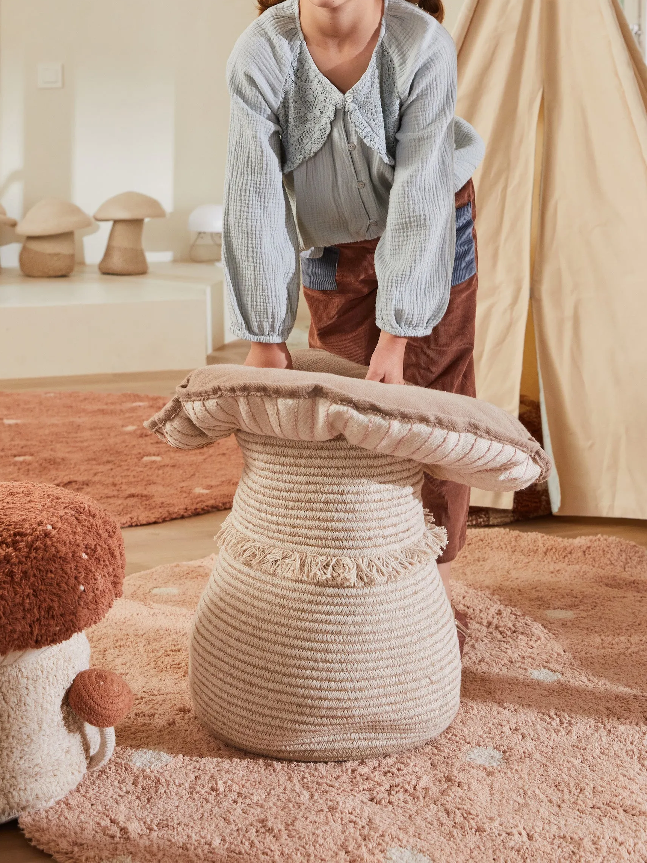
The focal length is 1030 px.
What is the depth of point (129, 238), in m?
3.936
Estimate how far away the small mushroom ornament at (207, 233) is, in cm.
417.6
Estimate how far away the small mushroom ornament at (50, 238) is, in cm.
385.4
